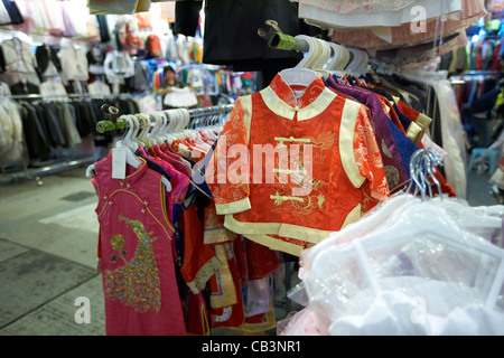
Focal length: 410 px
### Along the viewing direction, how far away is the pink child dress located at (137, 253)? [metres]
1.076 meters

